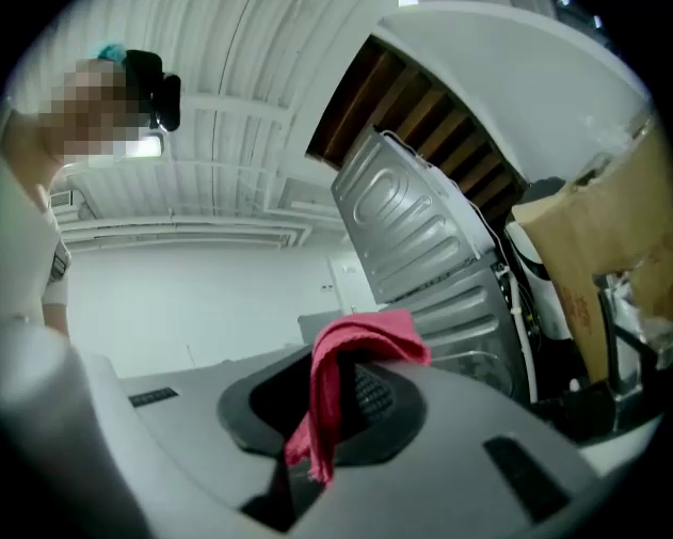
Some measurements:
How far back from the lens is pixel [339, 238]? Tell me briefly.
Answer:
Its depth is about 296 centimetres.
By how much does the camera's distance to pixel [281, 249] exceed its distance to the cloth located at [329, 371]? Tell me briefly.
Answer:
About 225 centimetres further away.
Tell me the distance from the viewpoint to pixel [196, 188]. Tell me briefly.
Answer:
It's 135 centimetres away.
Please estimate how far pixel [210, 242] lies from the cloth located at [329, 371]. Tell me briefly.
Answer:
approx 243 centimetres
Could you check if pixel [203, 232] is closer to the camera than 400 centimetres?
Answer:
Yes.
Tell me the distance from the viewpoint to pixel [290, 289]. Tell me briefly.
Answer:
Roughly 213 centimetres from the viewpoint.
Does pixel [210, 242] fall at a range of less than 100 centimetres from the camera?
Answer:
No.
